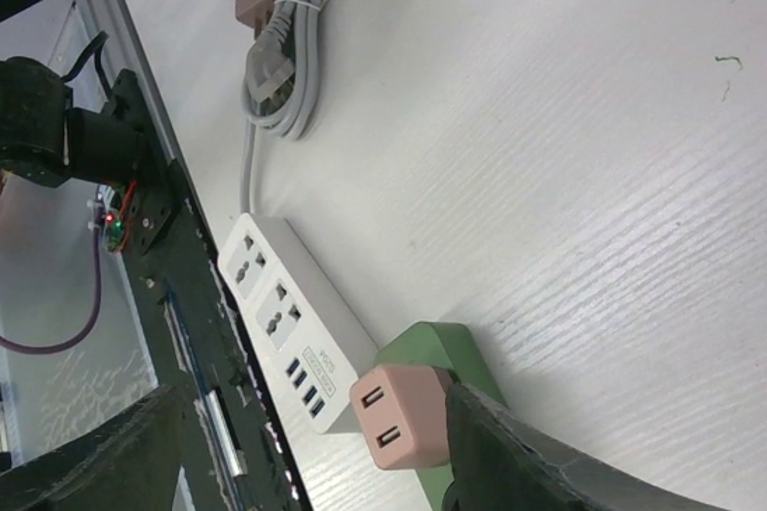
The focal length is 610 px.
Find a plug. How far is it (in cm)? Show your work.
Pixel: (398, 394)
Opposite edges: (398, 468), (401, 366)
Span in the image = √((401 − 398)² + (468 − 366)²) = 102 px
Physical span ≈ 4.1 cm
Distance from the camera = focal length × physical span / span in the image = 610 × 4.1 / 102 = 24.5 cm
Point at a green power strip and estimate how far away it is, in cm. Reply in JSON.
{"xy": [434, 345], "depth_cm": 28.6}
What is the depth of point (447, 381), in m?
0.268
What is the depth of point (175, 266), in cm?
51.7
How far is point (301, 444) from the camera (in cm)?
39.2
